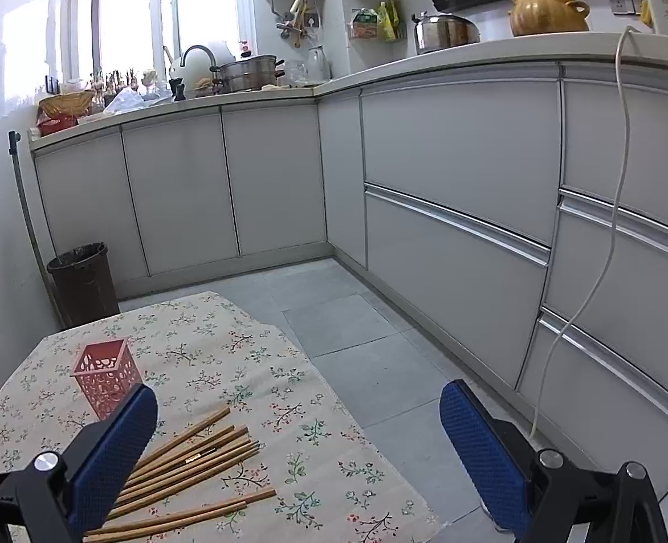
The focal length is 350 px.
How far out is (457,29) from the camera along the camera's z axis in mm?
899

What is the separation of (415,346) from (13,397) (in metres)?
1.02

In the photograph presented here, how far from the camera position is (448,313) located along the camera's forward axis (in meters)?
0.89

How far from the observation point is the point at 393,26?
1466mm

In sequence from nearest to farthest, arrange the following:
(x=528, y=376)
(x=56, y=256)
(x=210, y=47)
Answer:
1. (x=528, y=376)
2. (x=56, y=256)
3. (x=210, y=47)

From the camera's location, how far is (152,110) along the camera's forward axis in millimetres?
1124

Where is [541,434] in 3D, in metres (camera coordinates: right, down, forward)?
(0.486, 0.359, 0.636)

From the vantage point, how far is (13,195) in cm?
81.6

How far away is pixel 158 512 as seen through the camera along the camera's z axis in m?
0.28

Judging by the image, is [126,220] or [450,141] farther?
[126,220]

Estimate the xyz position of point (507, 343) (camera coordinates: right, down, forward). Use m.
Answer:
(0.385, 0.153, 0.694)

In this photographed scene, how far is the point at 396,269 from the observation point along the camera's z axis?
1111mm

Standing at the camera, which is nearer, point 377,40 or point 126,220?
point 126,220

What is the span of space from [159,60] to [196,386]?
1.95m

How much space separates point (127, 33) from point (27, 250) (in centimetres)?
148.6

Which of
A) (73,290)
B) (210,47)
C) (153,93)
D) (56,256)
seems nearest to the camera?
(73,290)

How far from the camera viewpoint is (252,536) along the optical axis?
0.27m

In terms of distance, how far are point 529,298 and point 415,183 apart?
1.450 feet

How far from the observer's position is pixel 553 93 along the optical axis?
45.1 centimetres

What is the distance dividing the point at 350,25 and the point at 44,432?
1978mm

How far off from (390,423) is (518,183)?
57.9 cm

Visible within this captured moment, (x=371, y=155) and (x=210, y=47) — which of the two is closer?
(x=371, y=155)

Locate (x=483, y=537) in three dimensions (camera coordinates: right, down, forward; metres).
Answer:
(0.282, 0.464, 0.450)
